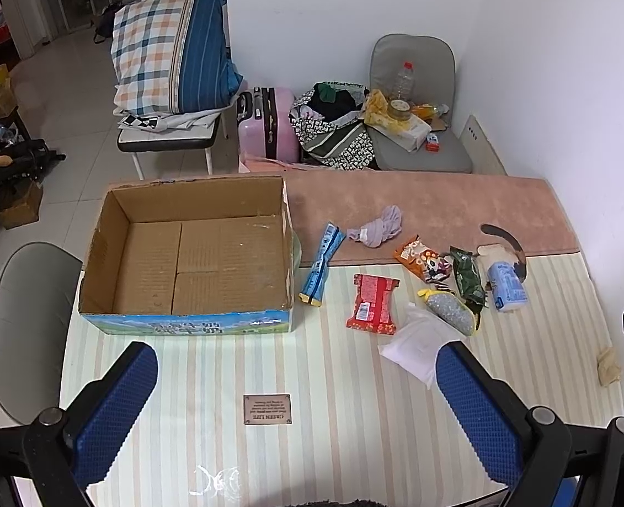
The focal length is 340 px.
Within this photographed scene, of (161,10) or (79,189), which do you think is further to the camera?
(79,189)

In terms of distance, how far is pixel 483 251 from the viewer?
2.205 feet

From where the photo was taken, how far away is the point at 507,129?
998 mm

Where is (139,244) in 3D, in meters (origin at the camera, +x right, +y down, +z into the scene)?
(-0.341, -0.017, 0.608)

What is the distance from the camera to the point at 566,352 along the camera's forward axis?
55.8cm

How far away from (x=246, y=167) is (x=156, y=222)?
25.57 inches

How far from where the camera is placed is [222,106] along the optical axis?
48.19 inches

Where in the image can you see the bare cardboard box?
[189,256]

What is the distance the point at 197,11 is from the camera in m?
1.045

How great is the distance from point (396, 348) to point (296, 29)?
1.198 m

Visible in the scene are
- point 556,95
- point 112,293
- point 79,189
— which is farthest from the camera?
point 79,189

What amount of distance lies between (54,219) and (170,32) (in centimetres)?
117.8

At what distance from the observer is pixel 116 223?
568 mm

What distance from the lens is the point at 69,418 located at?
0.213 ft

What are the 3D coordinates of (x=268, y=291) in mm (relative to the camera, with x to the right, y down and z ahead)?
(-75, 67, 585)

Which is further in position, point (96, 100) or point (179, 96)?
point (96, 100)

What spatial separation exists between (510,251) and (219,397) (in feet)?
2.192

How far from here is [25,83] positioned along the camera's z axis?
7.407ft
